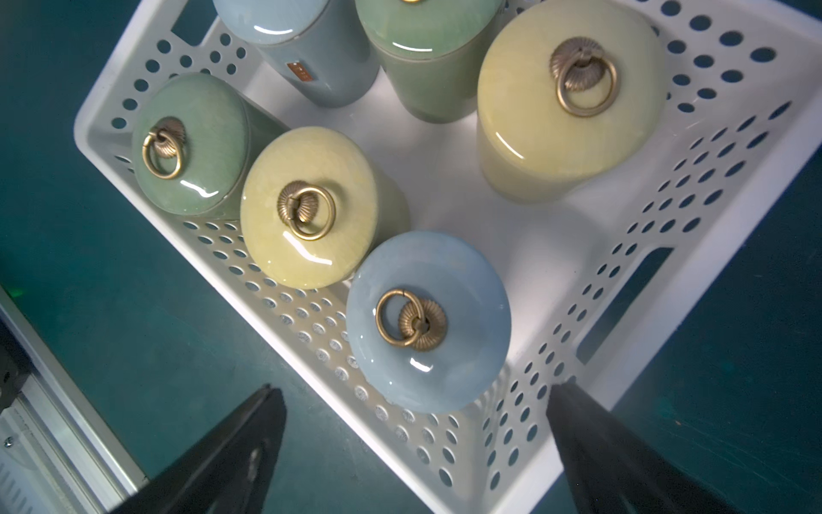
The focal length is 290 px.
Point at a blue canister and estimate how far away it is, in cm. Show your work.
Pixel: (432, 359)
Edge pixels: (347, 322), (510, 322)
Size in pixels = 510 - 347 = 163 px
True size: about 7.7 cm
Depth = focal length * true size / size in pixels = 290 * 7.7 / 163 = 13.7 cm
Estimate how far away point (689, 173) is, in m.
0.169
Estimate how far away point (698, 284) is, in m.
0.126
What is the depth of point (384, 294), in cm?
13.1
